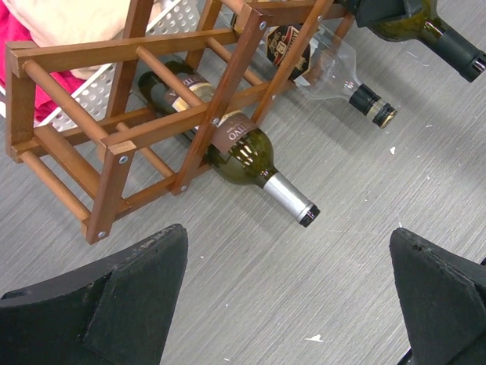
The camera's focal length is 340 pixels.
- Where is the green wine bottle @ x=238, y=156 left-right relative to the gripper fingers, and how far in cm? Format: JSON Positive means right.
- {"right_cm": -5.8}
- Can you tell how far the green wine bottle @ x=238, y=156 is from the camera in cm? Format: JSON
- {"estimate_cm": 38.0}
